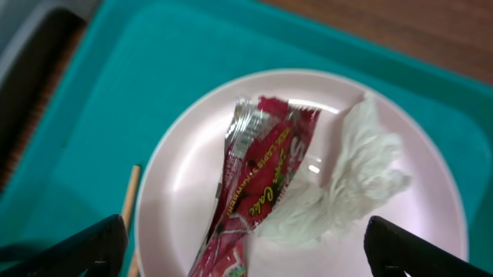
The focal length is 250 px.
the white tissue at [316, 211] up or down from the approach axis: Down.
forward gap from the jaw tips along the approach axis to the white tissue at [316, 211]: 0.05 m.
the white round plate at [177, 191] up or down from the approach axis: Down.
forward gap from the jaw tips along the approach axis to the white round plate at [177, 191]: 0.07 m.
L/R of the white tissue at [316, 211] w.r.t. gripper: Right.
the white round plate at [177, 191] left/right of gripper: Left.
